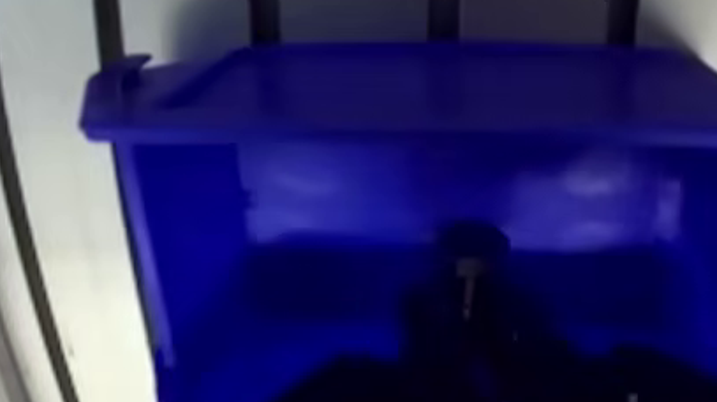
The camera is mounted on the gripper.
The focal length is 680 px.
What depth does the camera see the spot at pixel (x=113, y=27) at? Round it. Use a full sentence.
The distance from the camera to the spot at pixel (x=113, y=27) is 20 centimetres.
The spot at pixel (x=113, y=27) from the spot at pixel (x=464, y=73), distance? Round it. Use a full sentence.
The distance from the spot at pixel (x=113, y=27) to the spot at pixel (x=464, y=73) is 11 centimetres.
The spot at pixel (x=464, y=73) or the spot at pixel (x=328, y=124), which one's closer? Use a full sentence.
Between the spot at pixel (x=328, y=124) and the spot at pixel (x=464, y=73), the one more in the foreground is the spot at pixel (x=328, y=124).
Is the separation between the spot at pixel (x=268, y=171) and the camera under 10 centimetres? Return a boolean.
False
